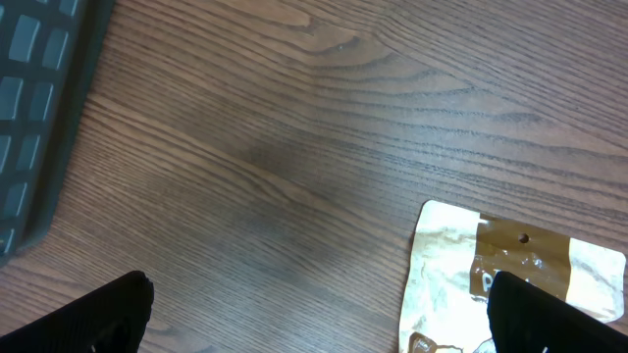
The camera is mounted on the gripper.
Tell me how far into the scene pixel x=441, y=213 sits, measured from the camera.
24.8cm
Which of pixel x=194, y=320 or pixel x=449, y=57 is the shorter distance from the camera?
pixel x=449, y=57
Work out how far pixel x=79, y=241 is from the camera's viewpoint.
27.9cm
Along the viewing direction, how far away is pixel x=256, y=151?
25.7cm
